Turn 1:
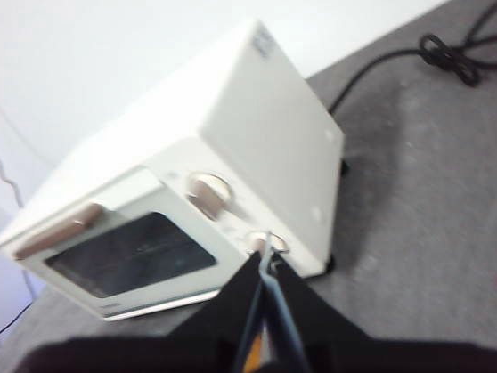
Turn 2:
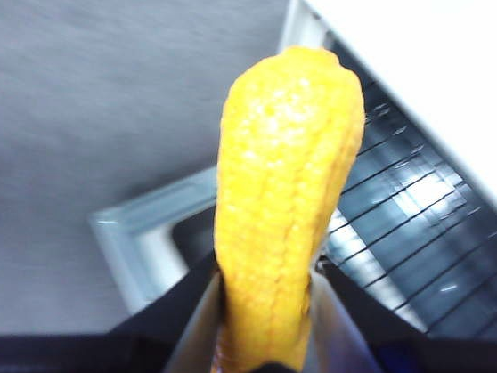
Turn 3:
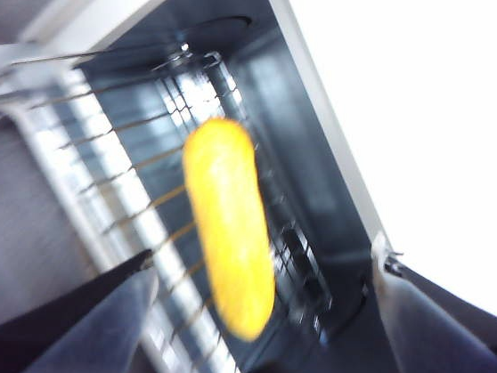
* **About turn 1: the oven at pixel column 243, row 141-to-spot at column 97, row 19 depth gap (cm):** 48.0
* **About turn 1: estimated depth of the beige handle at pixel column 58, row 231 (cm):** 37.8
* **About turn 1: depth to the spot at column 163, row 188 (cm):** 32.9
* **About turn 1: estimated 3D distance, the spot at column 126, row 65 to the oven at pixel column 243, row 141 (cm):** 63.7
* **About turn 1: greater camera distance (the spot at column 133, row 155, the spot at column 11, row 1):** spot at column 11, row 1
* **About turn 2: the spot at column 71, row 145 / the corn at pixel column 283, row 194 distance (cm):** 35.5
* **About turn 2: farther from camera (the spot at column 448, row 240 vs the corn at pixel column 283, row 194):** spot at column 448, row 240
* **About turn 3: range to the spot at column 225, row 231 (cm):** 23.7
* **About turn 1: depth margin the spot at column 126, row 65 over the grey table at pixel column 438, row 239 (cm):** 52.6
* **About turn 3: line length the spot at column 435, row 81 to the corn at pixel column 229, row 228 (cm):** 13.4
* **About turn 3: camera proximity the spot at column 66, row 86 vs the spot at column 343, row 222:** spot at column 66, row 86
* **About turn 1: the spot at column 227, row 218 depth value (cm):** 33.5
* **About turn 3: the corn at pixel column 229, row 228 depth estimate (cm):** 23.7
